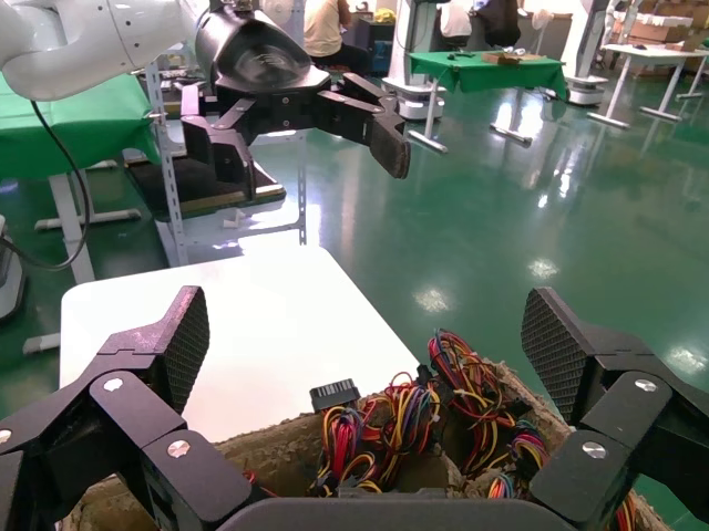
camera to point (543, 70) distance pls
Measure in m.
I'd say 3.82 m.
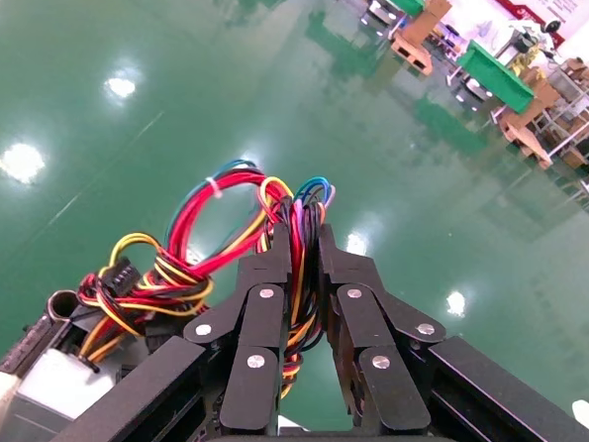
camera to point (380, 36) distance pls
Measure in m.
I'd say 4.80 m.
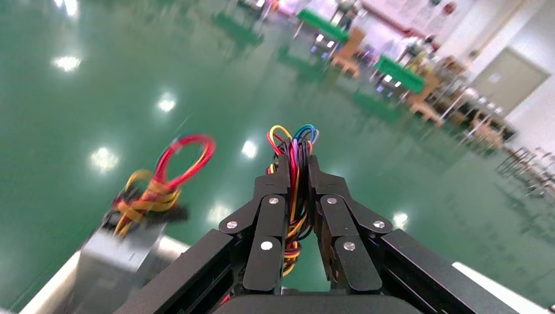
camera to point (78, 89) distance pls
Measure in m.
I'd say 1.89 m.
